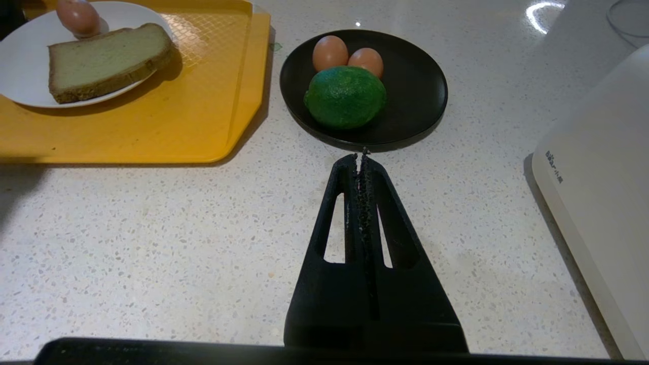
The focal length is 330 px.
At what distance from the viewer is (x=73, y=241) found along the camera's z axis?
11.43 inches

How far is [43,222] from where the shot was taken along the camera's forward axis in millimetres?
298

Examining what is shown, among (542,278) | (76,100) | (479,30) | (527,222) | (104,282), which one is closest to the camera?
(104,282)

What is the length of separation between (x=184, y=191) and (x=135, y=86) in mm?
172

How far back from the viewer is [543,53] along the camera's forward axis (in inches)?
18.42

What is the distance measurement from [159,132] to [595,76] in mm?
577

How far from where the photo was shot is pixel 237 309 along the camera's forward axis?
0.877ft

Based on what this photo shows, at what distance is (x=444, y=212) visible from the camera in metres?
0.325

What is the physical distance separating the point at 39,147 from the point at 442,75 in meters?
0.459

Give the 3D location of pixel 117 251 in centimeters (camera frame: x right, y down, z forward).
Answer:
(-18.9, 6.1, 28.7)

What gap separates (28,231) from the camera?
0.958 ft

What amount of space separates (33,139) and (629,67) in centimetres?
54.9

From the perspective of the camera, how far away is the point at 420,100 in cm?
39.0

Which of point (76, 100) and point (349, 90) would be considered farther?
point (76, 100)

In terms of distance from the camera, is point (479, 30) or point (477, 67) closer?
point (477, 67)

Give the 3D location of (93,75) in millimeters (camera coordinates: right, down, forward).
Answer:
(-261, -120, 355)

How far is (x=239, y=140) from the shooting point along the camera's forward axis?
35.7 centimetres

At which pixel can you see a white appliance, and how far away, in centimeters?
(603, 167), 25.6 centimeters
